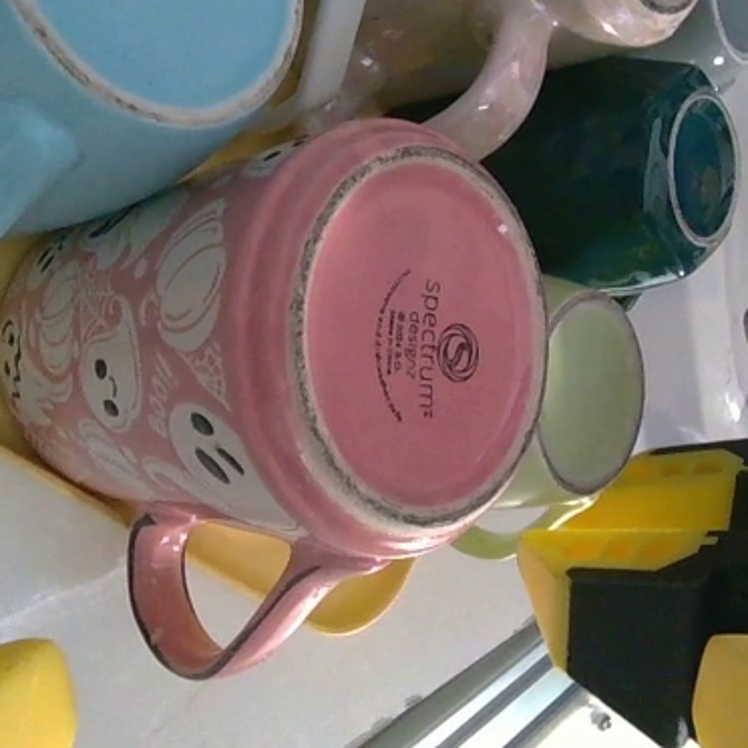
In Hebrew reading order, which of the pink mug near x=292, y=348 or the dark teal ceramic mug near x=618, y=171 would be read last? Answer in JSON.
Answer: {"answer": "the pink mug"}
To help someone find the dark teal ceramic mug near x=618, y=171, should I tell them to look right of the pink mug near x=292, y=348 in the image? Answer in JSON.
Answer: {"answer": "yes"}
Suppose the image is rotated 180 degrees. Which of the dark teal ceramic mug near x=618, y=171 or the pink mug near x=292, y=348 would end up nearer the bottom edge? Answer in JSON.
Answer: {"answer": "the dark teal ceramic mug"}
